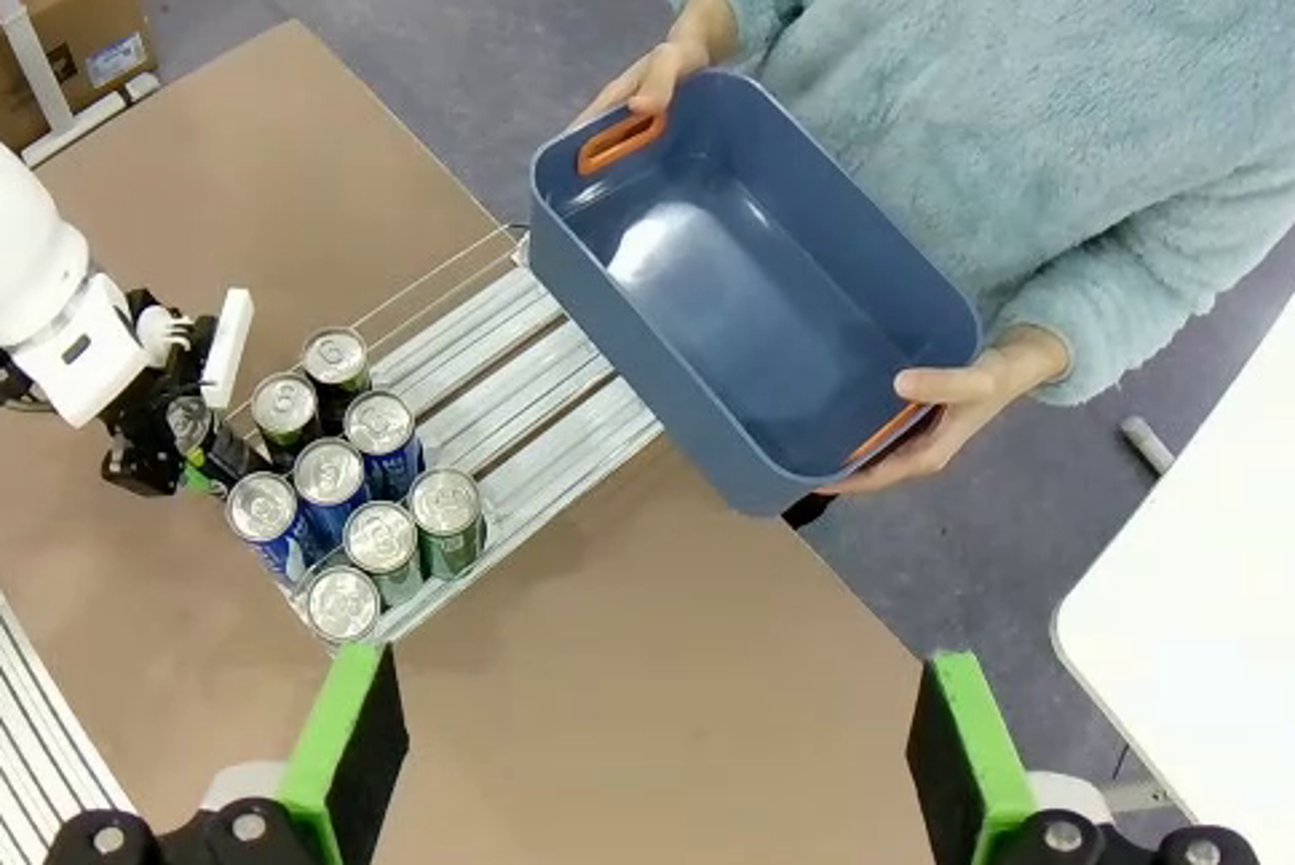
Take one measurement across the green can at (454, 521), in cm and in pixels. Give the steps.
Physical size ~ 4.8 cm
Endpoints: (418, 531), (482, 514)
Size in the image = sqrt((482 - 418)**2 + (531 - 514)**2) = 66 px
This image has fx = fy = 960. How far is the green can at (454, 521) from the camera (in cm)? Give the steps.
Distance from the camera = focal length * physical size / size in the image = 960 * 4.8 / 66 = 69.8 cm
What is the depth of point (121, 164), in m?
0.911
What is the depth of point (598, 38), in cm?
227.4
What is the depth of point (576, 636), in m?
0.783
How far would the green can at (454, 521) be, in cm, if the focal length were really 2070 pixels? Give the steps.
Distance from the camera = focal length * physical size / size in the image = 2070 * 4.8 / 66 = 150.5 cm
